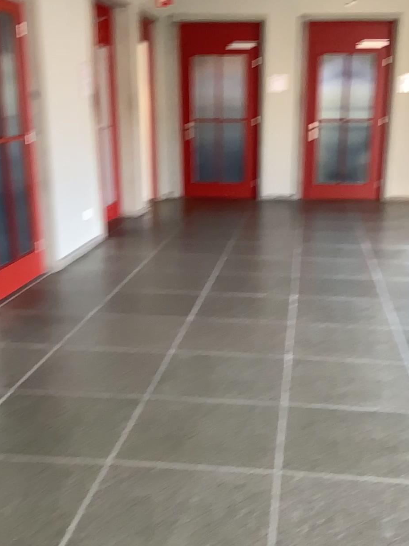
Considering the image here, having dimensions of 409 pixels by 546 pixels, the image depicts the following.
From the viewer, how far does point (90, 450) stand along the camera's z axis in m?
2.99

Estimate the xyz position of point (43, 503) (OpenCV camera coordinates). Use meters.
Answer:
(-0.59, 0.85, 2.58)

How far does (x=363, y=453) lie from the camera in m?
2.96

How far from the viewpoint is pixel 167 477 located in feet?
9.08

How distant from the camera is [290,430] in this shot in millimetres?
3185

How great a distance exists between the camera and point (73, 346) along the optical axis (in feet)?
14.0

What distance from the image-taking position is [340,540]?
2346 millimetres

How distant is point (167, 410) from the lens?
3.40m

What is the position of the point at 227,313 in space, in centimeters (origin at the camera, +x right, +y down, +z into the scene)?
(16, 28, 487)

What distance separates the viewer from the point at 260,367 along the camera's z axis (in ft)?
13.0

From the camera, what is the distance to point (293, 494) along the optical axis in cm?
264
